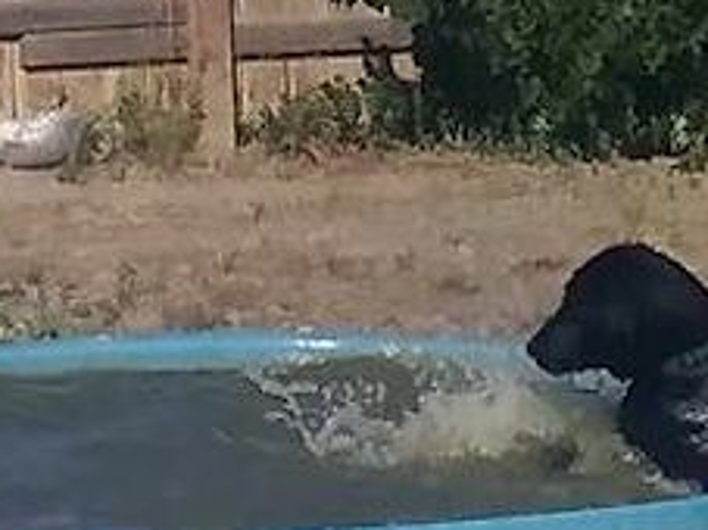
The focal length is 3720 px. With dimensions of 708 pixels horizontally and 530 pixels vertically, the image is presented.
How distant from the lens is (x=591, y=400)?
6.08 m

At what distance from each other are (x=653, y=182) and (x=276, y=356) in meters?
5.37

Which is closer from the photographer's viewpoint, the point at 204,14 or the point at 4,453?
the point at 4,453

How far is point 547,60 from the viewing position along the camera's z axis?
40.6 ft

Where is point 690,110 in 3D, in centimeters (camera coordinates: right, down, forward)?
(114, -52, 1265)

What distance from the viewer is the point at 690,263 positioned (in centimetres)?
1041

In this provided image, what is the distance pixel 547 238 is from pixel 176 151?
2.16m

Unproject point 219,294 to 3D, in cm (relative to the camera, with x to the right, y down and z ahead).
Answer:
(-36, 8, 999)

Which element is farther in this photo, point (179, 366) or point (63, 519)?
point (179, 366)

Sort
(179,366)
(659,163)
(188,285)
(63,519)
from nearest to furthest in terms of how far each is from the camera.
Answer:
1. (63,519)
2. (179,366)
3. (188,285)
4. (659,163)

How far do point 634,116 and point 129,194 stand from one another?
1.80 metres

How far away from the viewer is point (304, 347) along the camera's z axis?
6688 mm

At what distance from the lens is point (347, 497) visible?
17.8ft

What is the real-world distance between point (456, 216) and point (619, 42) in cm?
116

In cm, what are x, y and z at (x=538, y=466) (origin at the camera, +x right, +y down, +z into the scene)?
(28, 31, 575)

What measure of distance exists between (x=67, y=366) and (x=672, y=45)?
19.9 feet

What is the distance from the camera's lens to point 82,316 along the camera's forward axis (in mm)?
9663

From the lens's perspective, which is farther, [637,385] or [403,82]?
[403,82]

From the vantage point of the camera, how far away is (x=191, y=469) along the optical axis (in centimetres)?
568

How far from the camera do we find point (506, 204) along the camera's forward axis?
37.8 feet

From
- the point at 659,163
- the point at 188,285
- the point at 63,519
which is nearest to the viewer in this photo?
the point at 63,519

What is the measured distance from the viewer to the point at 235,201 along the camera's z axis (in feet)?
38.9

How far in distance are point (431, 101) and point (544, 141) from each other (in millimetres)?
580
